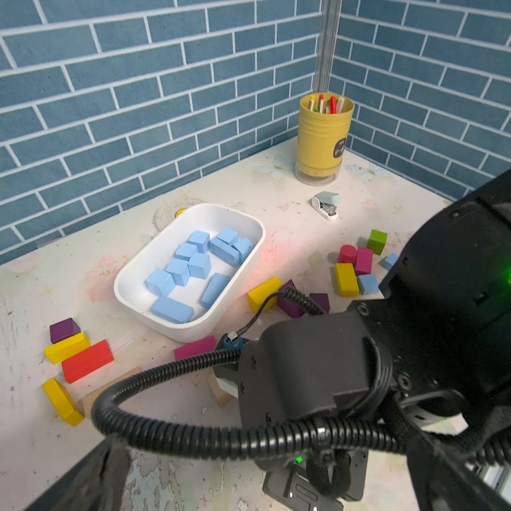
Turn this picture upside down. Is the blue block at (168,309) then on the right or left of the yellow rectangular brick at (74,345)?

left

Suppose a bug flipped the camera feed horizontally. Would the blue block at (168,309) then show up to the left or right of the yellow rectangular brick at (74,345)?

left

